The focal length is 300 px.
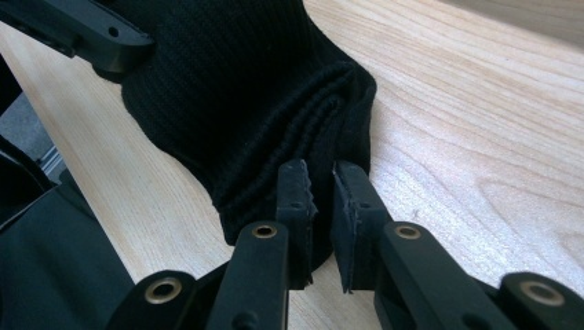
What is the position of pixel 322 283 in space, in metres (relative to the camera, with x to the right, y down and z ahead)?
(0.012, 0.047, 0.117)

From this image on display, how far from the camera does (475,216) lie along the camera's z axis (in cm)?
10.9

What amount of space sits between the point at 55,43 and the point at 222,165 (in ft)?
0.219

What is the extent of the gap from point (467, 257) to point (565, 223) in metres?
0.033

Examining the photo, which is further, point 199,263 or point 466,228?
point 199,263

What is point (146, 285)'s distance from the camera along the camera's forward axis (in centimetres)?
5.2

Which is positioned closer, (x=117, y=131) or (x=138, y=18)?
(x=138, y=18)

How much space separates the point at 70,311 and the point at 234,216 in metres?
0.181

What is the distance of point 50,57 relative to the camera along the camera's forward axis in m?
0.244

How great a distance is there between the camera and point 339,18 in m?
0.161

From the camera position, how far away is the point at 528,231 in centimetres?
10.2

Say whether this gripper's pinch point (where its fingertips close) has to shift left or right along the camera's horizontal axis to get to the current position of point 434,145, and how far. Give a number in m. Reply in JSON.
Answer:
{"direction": "right", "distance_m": 0.050}

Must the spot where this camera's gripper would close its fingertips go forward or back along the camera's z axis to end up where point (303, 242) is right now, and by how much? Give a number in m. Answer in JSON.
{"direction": "back", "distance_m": 0.047}

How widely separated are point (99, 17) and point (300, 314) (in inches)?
4.83

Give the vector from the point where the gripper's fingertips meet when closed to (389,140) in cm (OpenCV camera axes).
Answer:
(3.3, -1.7, 1.6)

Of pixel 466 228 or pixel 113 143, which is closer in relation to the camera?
pixel 466 228

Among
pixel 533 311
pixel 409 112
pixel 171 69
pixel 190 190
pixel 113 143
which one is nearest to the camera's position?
pixel 533 311

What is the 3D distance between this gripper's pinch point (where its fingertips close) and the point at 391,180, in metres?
0.034

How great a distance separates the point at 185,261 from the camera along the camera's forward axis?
140mm

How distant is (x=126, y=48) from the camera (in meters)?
0.094

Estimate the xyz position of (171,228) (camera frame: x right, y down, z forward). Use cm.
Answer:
(-6.0, 3.2, 14.9)

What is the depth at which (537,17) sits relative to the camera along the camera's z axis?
12.7 centimetres

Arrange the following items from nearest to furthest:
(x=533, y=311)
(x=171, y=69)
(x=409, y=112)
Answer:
(x=533, y=311) → (x=171, y=69) → (x=409, y=112)

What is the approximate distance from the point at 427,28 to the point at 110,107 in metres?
0.194

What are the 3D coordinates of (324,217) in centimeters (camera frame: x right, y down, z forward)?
(1.1, 1.7, 9.7)

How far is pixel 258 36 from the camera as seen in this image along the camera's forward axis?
0.327 ft

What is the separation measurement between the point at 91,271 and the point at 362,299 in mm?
202
